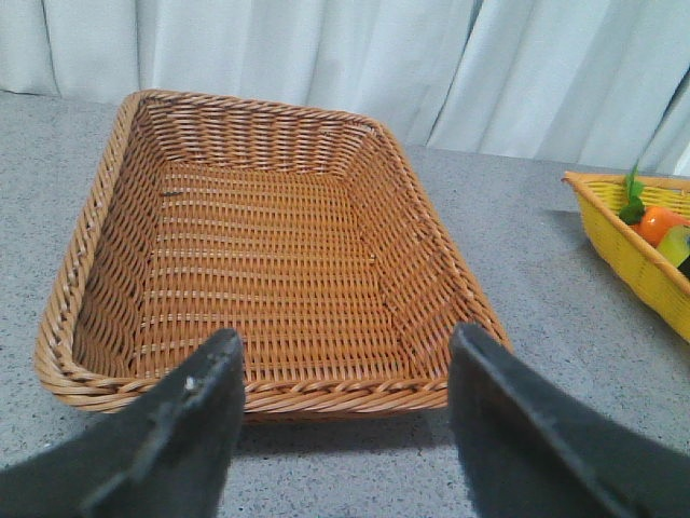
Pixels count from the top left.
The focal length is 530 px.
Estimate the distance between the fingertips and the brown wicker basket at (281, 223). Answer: 340mm
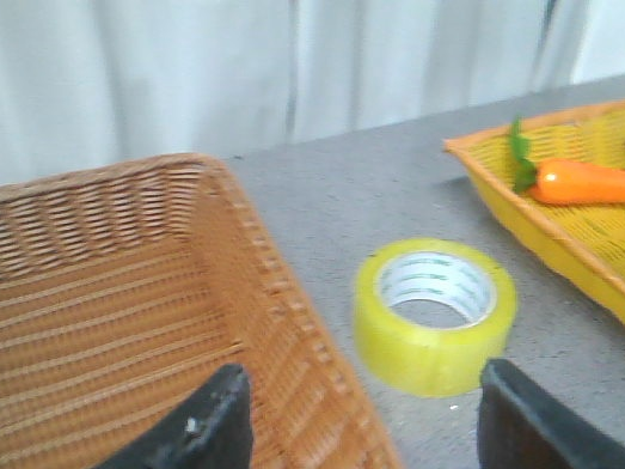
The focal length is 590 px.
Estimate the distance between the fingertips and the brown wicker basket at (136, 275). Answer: 365mm
